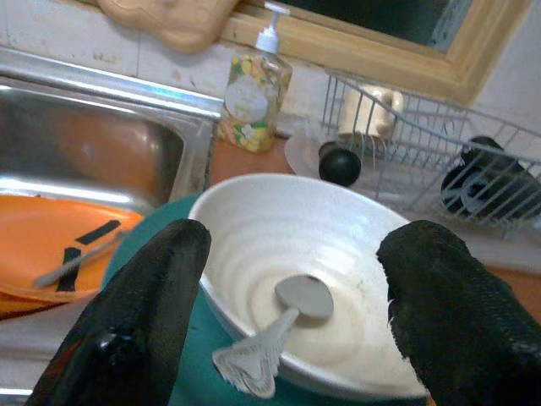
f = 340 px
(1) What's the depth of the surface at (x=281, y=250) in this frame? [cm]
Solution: 25.3
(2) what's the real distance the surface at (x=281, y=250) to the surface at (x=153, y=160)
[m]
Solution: 0.305
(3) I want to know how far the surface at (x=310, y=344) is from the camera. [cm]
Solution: 20.8
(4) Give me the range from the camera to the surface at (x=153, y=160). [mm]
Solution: 484
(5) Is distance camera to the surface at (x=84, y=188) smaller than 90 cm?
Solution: Yep
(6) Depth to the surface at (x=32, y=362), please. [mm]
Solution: 165
